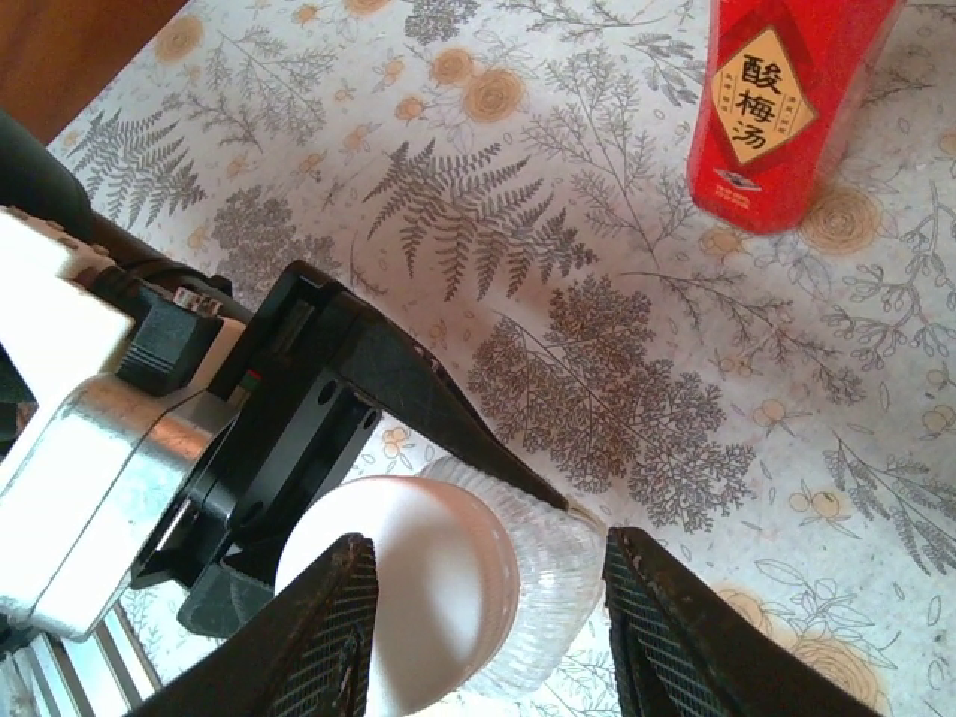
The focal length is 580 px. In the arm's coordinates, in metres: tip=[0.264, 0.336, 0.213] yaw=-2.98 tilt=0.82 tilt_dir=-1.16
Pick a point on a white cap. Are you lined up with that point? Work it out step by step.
White cap: pixel (405, 590)
Going straight down, the gripper lands at: (492, 558)
Gap right in the picture ≈ -0.015 m
Gap up in the picture ≈ -0.005 m
Picture right, in the arm's axes = (cos(yaw), sin(yaw)) = (cos(-2.98), sin(-2.98)) = (-0.987, -0.161)
Picture up, in the arm's axes = (-sin(yaw), cos(yaw)) = (0.161, -0.987)
Move = gap right * picture right + gap up * picture up = -0.015 * (-0.987, -0.161) + (-0.005) * (0.161, -0.987) = (0.014, 0.007) m
New position = tip + move = (0.264, 0.336) + (0.014, 0.007) = (0.278, 0.343) m
Length of the move = sqrt(0.014^2 + 0.007^2) = 0.016 m
Lined up (within 0.02 m)? 0.016 < 0.02, so yes
